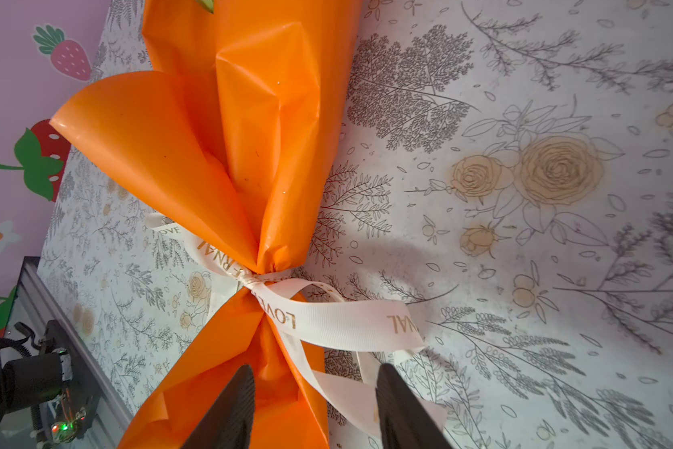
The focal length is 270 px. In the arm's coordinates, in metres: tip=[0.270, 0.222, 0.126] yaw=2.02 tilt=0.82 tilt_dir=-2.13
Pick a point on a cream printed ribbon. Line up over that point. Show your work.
Cream printed ribbon: pixel (310, 322)
Going straight down, the gripper lands at: (391, 332)
Gap right in the image ≈ -0.026 m
Gap up in the image ≈ 0.011 m
Image right, in the arm's axes = (cos(yaw), sin(yaw)) = (cos(2.02), sin(2.02)) = (-0.434, 0.901)
Image up, in the arm's axes = (-sin(yaw), cos(yaw)) = (-0.901, -0.434)
Move = gap right × image right + gap up × image up = -0.026 × (-0.434, 0.901) + 0.011 × (-0.901, -0.434) = (0.001, -0.028) m
Goal = tip + move = (0.270, 0.222) + (0.001, -0.028) = (0.271, 0.194) m
Length of the move = √(0.001² + (-0.028)²) = 0.028 m
Lined up before the move (within 0.02 m)? 0.028 ≥ 0.02, so no
